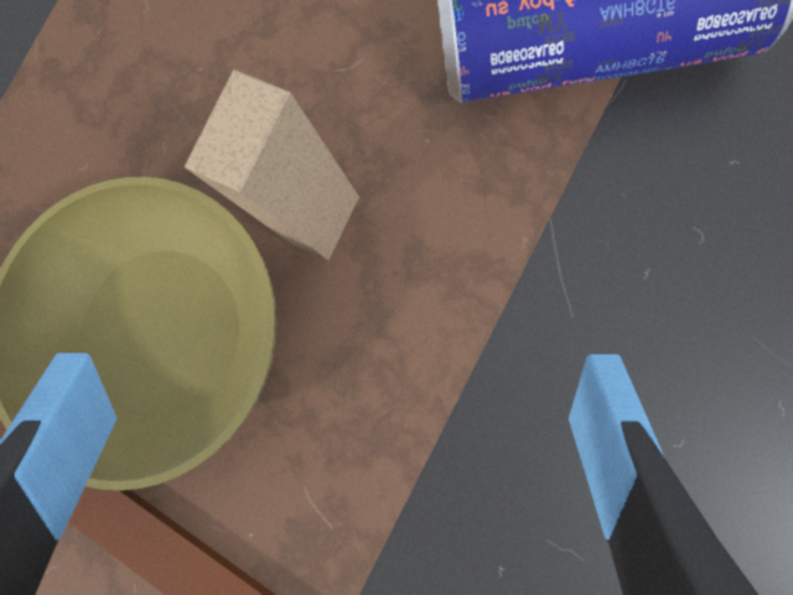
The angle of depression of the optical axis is 79 degrees.
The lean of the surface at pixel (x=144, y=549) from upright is 90 degrees.
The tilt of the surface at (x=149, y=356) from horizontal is 0 degrees.
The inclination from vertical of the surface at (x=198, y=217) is 38 degrees.
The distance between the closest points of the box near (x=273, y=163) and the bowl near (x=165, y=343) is 0.8 cm.
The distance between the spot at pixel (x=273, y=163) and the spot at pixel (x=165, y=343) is 12.9 cm.
